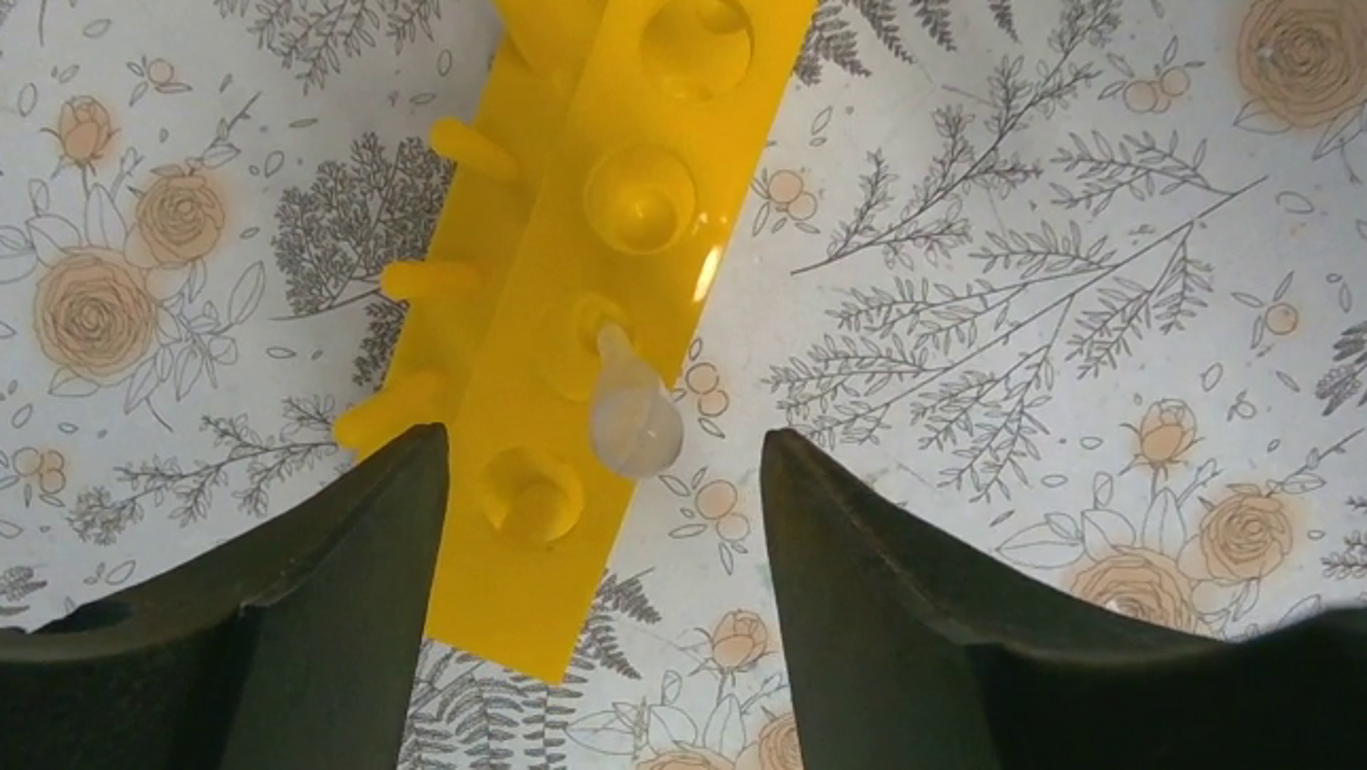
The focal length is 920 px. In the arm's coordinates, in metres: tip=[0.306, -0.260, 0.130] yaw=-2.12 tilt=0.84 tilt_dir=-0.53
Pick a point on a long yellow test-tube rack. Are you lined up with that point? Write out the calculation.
Long yellow test-tube rack: at (660, 130)
Where the gripper would land if lowered straight down: (623, 377)
Gap right in the image ≈ 0.010 m
Gap up in the image ≈ 0.057 m
Image right, in the arm's axes = (cos(yaw), sin(yaw)) = (cos(-2.12), sin(-2.12)) = (-0.522, -0.853)
Image up, in the arm's axes = (-sin(yaw), cos(yaw)) = (0.853, -0.522)
Move = gap right * image right + gap up * image up = 0.010 * (-0.522, -0.853) + 0.057 * (0.853, -0.522) = (0.043, -0.038) m
Target = tip + move = (0.306, -0.260) + (0.043, -0.038) = (0.349, -0.298) m
Length of the move = sqrt(0.043^2 + (-0.038)^2) = 0.057 m
Lined up (within 0.02 m)? 0.057 >= 0.02, so no
